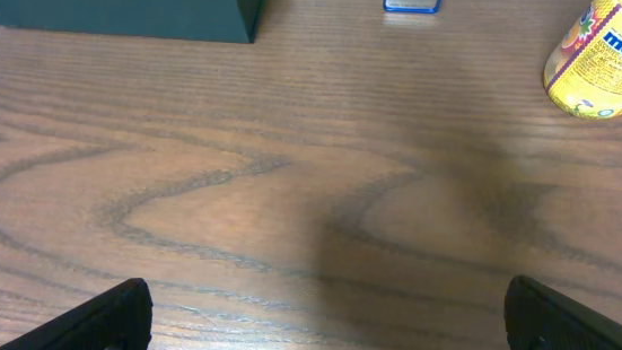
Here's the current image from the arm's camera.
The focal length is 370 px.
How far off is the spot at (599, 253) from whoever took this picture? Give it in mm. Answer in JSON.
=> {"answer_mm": 191}
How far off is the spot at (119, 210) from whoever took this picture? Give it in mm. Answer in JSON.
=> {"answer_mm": 222}
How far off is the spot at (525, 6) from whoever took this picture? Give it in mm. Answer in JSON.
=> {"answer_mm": 258}
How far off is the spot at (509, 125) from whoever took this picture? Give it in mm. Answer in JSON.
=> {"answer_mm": 224}
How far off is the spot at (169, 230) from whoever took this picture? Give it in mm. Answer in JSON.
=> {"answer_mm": 215}
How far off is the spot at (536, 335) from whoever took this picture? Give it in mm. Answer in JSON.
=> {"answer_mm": 78}
